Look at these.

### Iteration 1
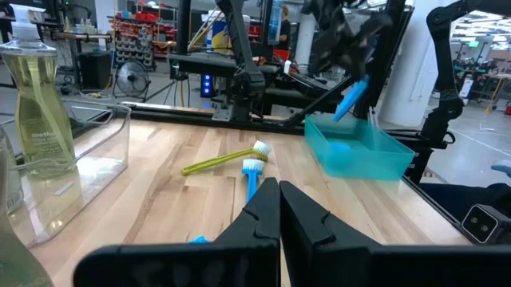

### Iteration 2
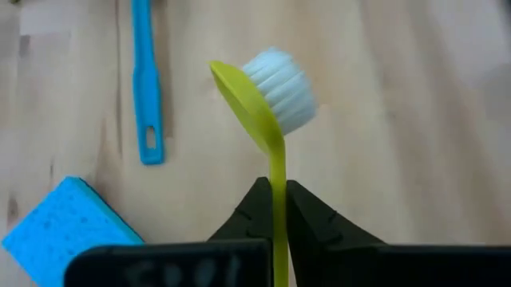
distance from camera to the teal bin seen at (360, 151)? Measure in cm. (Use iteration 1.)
About 51.6 centimetres from the camera.
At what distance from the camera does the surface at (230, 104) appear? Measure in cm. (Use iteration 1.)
Its depth is about 78.2 centimetres.

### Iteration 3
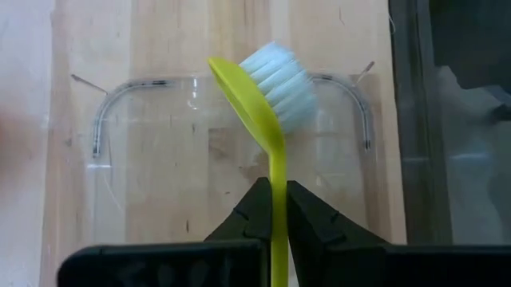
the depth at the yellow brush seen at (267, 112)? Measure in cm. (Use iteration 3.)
Depth: 10.8 centimetres.
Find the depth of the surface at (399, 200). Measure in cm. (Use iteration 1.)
Somewhere near 47.2 centimetres.
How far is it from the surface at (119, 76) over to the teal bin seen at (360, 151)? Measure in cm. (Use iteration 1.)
I get 345.1 centimetres.
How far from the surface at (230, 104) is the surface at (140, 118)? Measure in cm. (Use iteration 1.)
About 25.5 centimetres.
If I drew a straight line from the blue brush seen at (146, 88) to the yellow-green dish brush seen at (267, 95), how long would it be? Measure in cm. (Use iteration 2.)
roughly 15.2 centimetres
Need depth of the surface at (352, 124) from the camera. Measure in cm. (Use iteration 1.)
Around 74.8 centimetres.
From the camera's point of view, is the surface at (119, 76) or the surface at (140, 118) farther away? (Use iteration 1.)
The surface at (119, 76), by depth.
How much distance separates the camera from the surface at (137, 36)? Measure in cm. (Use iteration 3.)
It's 14.7 centimetres away.
